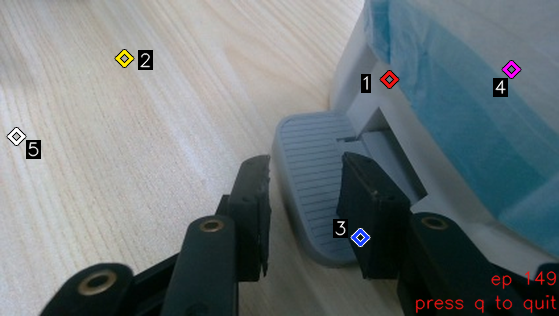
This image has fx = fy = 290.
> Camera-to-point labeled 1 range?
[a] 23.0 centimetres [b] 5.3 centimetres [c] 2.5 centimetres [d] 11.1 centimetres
d
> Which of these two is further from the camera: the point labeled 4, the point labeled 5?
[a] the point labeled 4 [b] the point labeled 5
b
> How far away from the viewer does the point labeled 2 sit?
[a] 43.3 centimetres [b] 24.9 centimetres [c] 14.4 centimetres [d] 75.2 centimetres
c
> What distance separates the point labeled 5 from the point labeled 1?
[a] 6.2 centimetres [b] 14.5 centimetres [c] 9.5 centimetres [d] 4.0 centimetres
b
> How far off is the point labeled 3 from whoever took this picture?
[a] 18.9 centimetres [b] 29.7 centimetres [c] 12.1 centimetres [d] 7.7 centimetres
d
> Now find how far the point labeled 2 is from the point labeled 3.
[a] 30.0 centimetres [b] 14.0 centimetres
b
